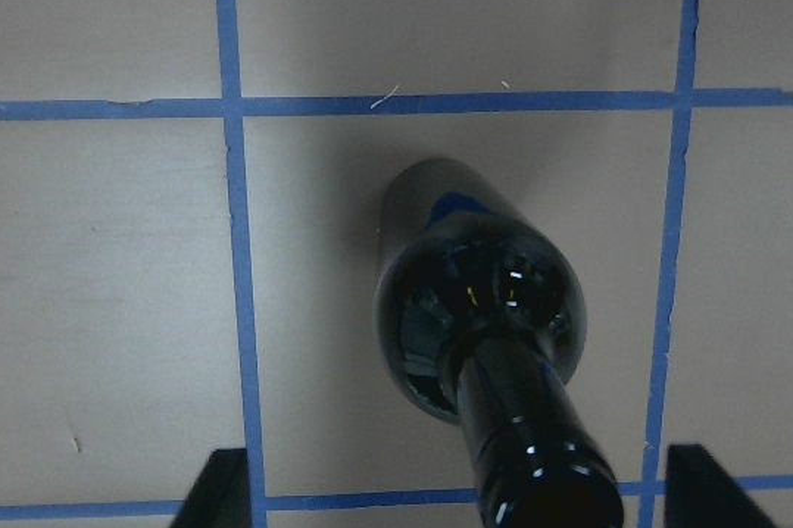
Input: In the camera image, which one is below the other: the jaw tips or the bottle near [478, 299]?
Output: The jaw tips
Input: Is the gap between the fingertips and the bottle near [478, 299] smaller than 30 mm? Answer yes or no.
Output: No
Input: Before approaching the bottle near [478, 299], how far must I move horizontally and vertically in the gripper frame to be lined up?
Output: 11 mm to the right, 28 mm up
